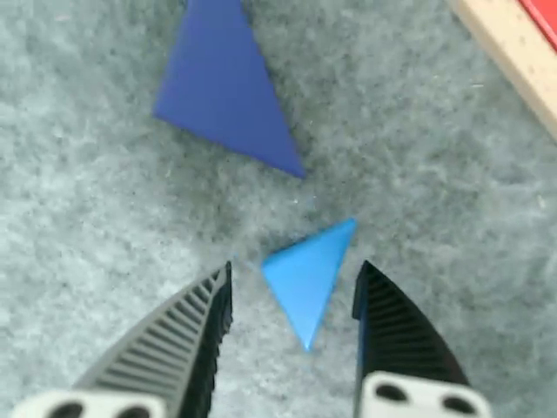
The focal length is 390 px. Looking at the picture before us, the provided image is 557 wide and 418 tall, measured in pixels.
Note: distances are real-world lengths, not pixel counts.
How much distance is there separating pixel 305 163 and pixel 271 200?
1.7 cm

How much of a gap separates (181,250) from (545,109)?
0.402ft

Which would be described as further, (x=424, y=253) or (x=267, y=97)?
(x=424, y=253)

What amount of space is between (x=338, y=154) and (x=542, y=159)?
6.4 cm

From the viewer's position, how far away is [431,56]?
114 mm

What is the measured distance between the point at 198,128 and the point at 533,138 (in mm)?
102

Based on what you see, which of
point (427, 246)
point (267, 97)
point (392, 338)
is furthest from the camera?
point (427, 246)

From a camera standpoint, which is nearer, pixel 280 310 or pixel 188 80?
pixel 188 80

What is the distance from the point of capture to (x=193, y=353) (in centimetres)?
8.4

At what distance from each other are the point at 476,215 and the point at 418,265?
1.00 inches

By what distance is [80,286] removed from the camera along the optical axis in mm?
148

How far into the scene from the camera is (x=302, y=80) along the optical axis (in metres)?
0.118

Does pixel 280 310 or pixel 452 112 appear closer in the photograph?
pixel 452 112

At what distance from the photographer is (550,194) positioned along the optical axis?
0.128 metres

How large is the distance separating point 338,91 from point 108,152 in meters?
0.076

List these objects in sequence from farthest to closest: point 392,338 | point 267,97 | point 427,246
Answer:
point 427,246, point 267,97, point 392,338

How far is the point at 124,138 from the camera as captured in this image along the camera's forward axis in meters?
0.127

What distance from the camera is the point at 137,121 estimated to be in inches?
4.91

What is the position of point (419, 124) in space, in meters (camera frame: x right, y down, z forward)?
(0.044, -0.026, 0.122)

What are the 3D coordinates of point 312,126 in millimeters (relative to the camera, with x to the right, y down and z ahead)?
(11, -26, 123)

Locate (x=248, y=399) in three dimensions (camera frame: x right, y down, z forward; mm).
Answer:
(-12, 79, 164)

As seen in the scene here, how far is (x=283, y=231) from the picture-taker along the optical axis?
13.6cm

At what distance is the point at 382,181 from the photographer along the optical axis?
12.9 cm
